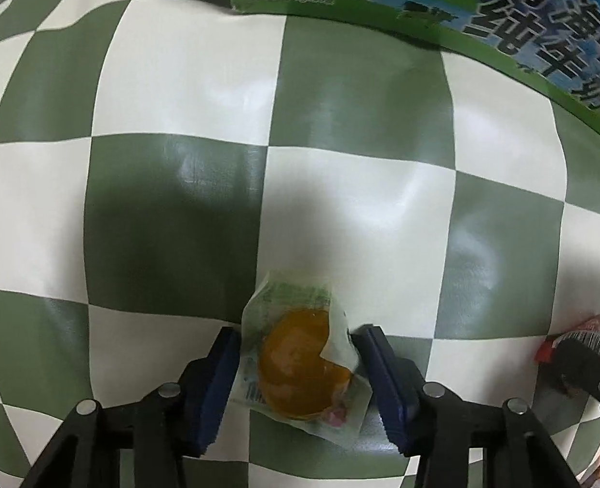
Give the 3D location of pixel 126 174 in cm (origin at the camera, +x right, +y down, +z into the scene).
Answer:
(-7.2, -3.0, 10.6)

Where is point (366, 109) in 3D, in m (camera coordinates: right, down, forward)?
(0.027, -0.056, 0.111)

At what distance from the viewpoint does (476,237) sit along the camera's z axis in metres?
0.113

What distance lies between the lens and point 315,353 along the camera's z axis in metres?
0.095

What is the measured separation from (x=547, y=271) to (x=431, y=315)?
7.8 centimetres

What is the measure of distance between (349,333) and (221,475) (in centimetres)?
9.4

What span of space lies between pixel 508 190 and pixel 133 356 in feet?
0.613

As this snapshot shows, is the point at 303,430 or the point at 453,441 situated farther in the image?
the point at 303,430

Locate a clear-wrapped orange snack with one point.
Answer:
[302, 362]

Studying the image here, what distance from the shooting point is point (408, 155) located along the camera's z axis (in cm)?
11.2

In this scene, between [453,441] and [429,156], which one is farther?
[429,156]

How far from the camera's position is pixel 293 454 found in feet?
0.352

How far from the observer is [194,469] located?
0.105 meters

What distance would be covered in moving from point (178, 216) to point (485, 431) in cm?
12.4

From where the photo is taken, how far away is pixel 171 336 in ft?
0.352

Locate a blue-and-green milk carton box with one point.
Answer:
(514, 15)

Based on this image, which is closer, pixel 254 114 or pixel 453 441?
pixel 453 441

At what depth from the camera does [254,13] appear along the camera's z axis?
0.111m

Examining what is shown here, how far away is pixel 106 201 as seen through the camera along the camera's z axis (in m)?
0.106

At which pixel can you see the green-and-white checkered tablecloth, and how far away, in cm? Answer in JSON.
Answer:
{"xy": [182, 198], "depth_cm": 10.7}
